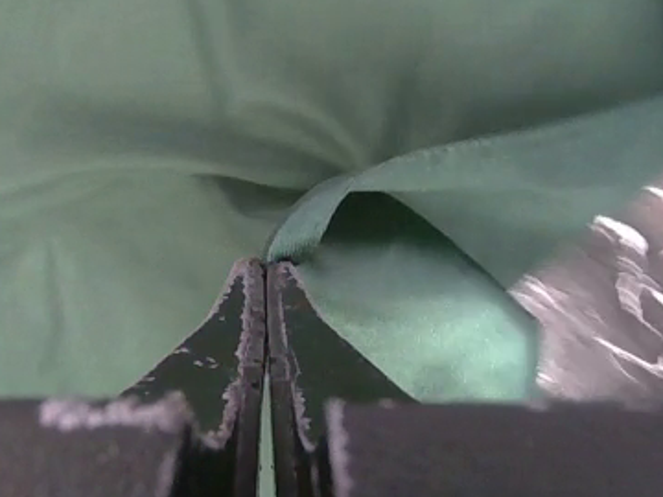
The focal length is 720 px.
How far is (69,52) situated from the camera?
1.054 ft

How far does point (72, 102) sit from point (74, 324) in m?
0.10

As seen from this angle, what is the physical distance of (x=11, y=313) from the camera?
0.34 meters

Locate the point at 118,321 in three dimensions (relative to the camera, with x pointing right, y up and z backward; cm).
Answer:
(-10.0, -3.4, -33.5)

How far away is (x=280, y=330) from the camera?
106 millimetres

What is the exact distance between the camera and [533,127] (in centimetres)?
31.4

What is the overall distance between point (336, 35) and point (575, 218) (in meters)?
0.13

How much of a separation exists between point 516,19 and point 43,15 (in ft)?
0.70

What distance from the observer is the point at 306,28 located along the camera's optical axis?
0.32m

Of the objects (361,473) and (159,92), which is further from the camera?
(159,92)

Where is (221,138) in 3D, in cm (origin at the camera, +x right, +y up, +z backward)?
(-5.0, 5.0, -32.2)

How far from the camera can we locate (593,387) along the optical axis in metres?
0.33

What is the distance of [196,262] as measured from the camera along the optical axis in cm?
32.9

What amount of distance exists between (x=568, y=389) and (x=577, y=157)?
0.330 ft

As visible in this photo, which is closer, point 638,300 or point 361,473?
point 361,473

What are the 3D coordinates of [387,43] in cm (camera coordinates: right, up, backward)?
(2.5, 9.0, -31.3)

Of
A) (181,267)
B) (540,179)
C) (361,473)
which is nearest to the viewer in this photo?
(361,473)

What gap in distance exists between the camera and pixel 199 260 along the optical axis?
1.080 feet

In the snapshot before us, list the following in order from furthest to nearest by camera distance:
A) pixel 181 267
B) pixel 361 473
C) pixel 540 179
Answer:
pixel 181 267 > pixel 540 179 > pixel 361 473

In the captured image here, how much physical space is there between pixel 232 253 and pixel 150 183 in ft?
0.16

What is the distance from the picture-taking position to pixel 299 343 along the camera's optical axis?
100mm

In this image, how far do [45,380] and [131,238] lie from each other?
0.08 m

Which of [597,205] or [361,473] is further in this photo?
[597,205]
